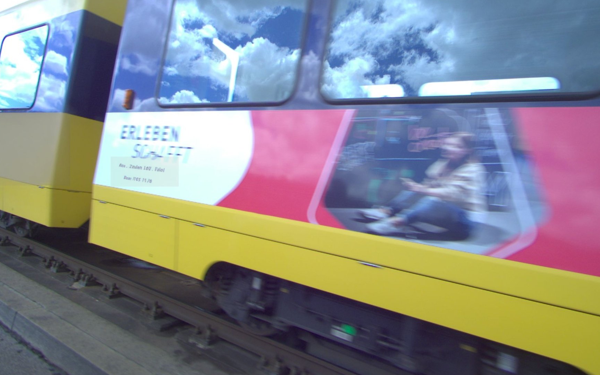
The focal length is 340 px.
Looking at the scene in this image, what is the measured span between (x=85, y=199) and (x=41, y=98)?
1.73m

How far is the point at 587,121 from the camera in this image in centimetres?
151

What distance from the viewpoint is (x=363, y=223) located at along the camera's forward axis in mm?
1971

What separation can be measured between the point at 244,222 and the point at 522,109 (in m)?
1.75

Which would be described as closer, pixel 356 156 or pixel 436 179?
pixel 436 179

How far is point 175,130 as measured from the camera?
290 centimetres

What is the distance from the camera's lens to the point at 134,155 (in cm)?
313

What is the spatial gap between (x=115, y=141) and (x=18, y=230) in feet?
10.9

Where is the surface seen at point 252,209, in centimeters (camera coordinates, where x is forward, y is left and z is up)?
(239, 34, -15)

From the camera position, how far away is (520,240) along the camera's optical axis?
161cm

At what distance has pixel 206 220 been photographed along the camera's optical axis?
2589mm

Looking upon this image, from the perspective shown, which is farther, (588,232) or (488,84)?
(488,84)

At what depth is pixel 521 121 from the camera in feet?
5.47

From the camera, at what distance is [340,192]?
2.06 m

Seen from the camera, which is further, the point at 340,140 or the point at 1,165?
the point at 1,165

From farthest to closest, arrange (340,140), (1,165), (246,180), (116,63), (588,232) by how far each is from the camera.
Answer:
(1,165)
(116,63)
(246,180)
(340,140)
(588,232)

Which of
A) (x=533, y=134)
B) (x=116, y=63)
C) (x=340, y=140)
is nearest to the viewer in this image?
(x=533, y=134)

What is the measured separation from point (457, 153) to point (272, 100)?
1.26 meters

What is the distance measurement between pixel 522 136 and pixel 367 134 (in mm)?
769

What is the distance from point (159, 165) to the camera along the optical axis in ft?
9.65

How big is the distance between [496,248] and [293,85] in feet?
5.48

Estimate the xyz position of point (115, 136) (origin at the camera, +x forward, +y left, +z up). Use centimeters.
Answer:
(331, 178, 47)

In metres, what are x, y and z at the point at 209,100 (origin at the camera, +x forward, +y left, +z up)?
(2.63, 0.69, 0.64)
